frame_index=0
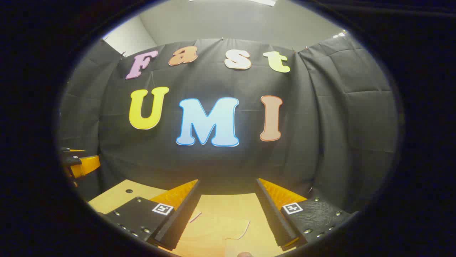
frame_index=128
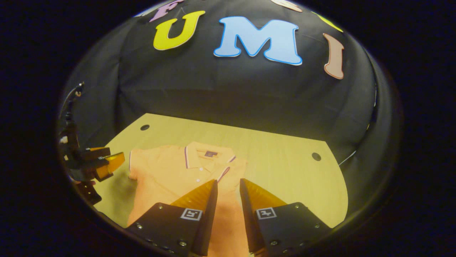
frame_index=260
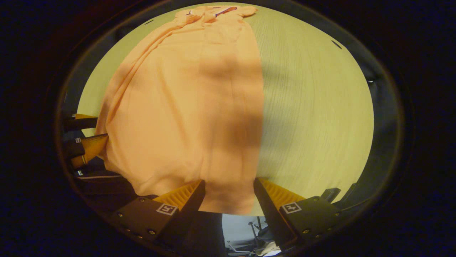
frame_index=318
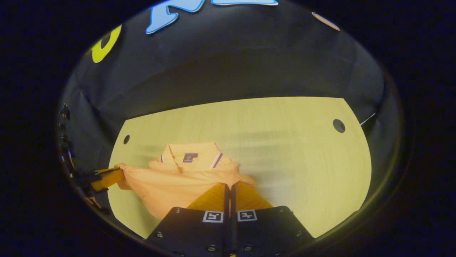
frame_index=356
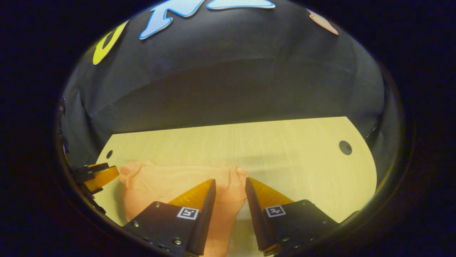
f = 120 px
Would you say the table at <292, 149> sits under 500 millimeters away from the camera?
Yes
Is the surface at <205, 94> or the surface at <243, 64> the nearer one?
The closer one is the surface at <243, 64>.
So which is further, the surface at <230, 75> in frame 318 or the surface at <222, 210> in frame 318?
I think the surface at <230, 75> in frame 318.
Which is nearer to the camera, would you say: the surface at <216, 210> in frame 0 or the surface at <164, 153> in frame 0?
The closer one is the surface at <216, 210> in frame 0.
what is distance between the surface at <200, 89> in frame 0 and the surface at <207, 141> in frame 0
approx 388 millimeters
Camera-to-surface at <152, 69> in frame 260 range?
It's roughly 123 millimeters from the lens.
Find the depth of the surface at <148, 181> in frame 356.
Maybe 227 millimeters.
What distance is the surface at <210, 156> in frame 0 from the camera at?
It's about 646 millimeters away.
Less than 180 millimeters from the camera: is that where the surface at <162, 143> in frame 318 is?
No
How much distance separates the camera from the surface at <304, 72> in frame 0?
About 723 millimeters.
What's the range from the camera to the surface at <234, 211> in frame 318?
The surface at <234, 211> in frame 318 sits about 70 millimeters away.
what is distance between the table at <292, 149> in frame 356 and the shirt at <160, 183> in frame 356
~362 millimeters
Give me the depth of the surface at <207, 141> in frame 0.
653 millimeters from the camera.
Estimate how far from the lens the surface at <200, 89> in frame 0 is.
Somewhere near 696 millimeters.
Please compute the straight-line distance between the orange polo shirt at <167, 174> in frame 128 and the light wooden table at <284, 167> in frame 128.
Approximately 401 millimeters.
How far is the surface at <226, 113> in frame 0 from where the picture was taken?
About 671 millimeters.
